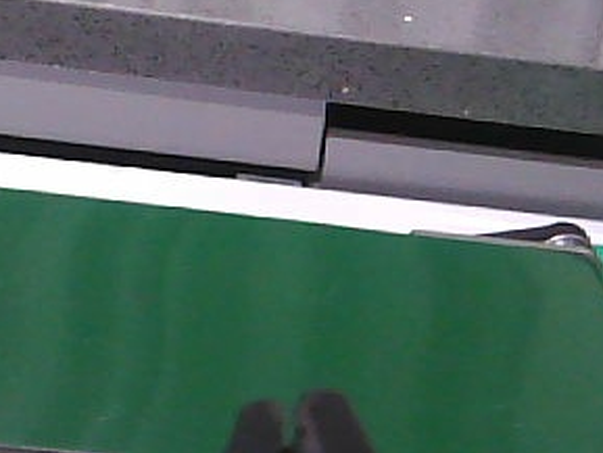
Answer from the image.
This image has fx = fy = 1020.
How far is point [61, 61] located from point [199, 447] in cm? About 33.5 cm
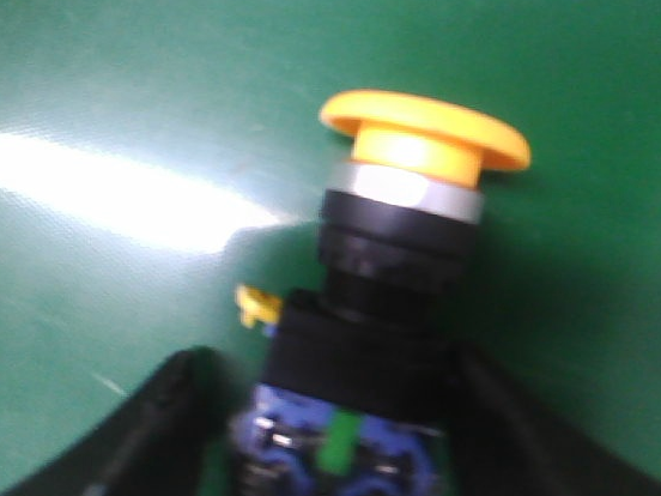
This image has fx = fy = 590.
How far is point [588, 475] located from point [65, 344] in cm? About 10.7 cm
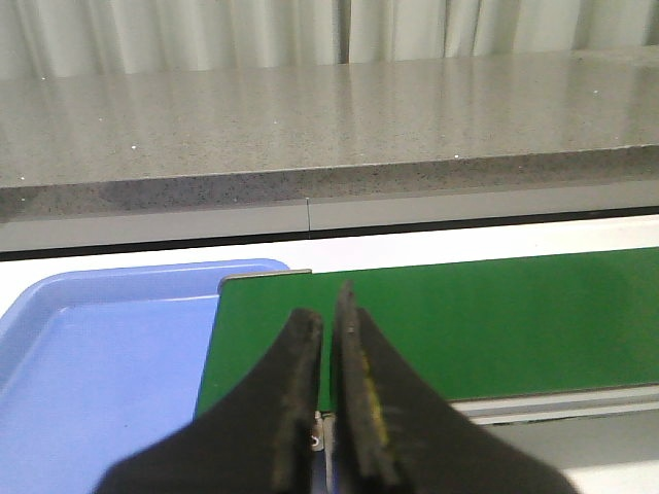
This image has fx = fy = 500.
How far is point [154, 359] located from point [392, 227] in cm? About 32.4 cm
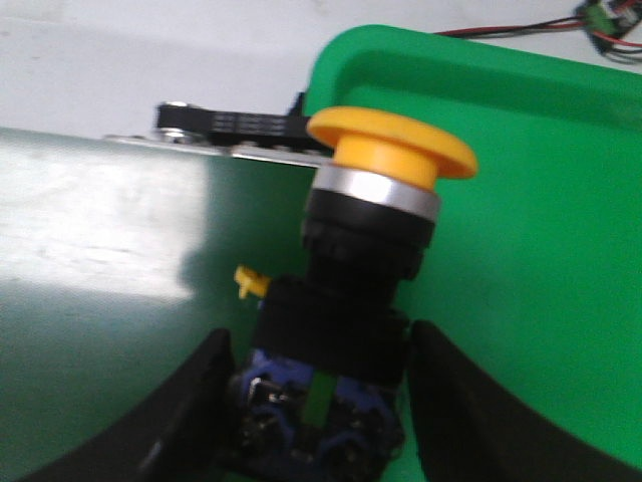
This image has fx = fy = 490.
How far is point [213, 141] located from point [352, 416] in cm? About 15.1 cm
